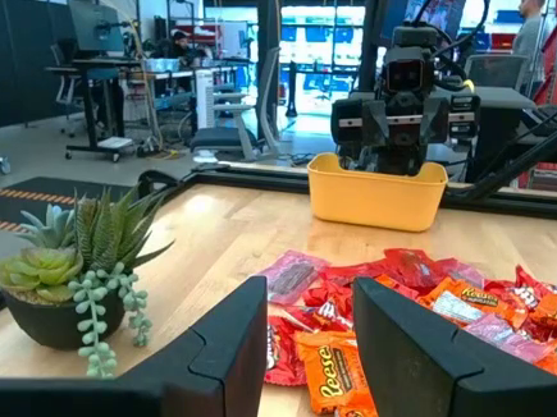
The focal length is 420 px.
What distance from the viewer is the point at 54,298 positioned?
32.1 centimetres

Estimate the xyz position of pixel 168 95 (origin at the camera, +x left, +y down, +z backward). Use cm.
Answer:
(110.8, -113.7, -420.6)

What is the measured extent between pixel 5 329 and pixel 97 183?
3.15 m

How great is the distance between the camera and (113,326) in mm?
349

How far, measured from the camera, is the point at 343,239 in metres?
0.55

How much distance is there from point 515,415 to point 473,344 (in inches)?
0.76

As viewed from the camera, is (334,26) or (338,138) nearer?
(338,138)

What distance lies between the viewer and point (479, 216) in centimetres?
68.4

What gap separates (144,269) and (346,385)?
269 mm

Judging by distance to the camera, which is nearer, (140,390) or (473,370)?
(140,390)

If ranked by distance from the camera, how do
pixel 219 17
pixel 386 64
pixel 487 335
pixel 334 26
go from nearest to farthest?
pixel 487 335 < pixel 386 64 < pixel 334 26 < pixel 219 17

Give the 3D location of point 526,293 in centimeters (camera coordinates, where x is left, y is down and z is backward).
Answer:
(-22.7, 7.8, -37.4)

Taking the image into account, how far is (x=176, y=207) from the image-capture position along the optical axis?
0.64m

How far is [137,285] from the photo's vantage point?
42.7 centimetres

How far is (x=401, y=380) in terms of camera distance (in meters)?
0.08

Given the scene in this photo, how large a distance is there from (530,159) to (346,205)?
0.36 metres

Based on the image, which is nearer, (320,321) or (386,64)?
(320,321)

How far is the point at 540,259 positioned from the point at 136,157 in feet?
12.58

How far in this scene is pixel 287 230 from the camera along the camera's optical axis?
0.57m

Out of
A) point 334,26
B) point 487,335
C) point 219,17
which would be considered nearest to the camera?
point 487,335

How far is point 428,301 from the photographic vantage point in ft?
1.25

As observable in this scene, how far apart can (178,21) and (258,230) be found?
4069mm

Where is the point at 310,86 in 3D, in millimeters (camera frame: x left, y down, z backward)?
(-273, -1042, -3574)
